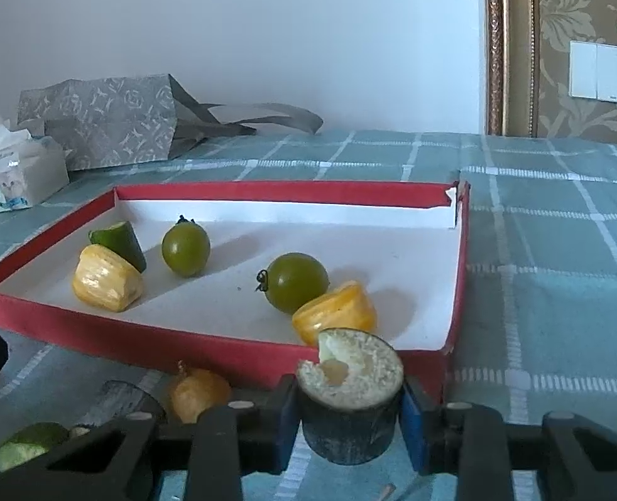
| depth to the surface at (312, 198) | 368 millimeters. |
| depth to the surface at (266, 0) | 762 millimeters. |
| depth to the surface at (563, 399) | 183 millimeters. |
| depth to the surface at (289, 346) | 189 millimeters. |
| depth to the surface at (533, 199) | 392 millimeters. |
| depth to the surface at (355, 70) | 779 millimeters. |
